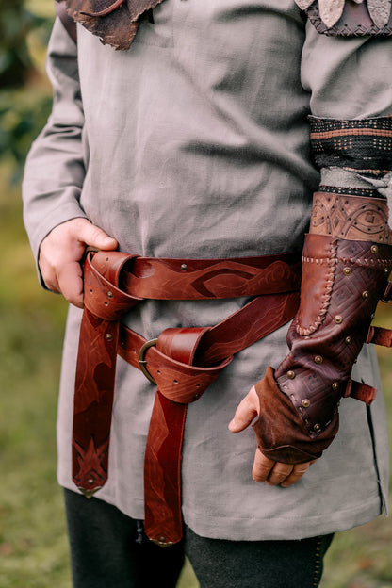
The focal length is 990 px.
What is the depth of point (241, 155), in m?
1.294
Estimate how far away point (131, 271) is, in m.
1.357
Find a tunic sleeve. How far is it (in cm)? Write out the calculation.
Pixel: (57, 147)
Opposite edges: (36, 258), (60, 23)
Size in pixels = √((60 − 36)² + (258 − 23)²) = 236 px
Actual size ≈ 37.2 cm
Depth = focal length × actual size ÷ size in pixels = 990 × 37.2 ÷ 236 = 156.1 cm
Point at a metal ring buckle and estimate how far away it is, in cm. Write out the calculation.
Pixel: (143, 361)
Opposite edges: (146, 341), (147, 379)
Size in pixels = √((147 − 146)² + (379 − 341)²) = 38 px
Actual size ≈ 5.1 cm
Depth = focal length × actual size ÷ size in pixels = 990 × 5.1 ÷ 38 = 132.9 cm
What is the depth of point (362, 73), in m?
1.228
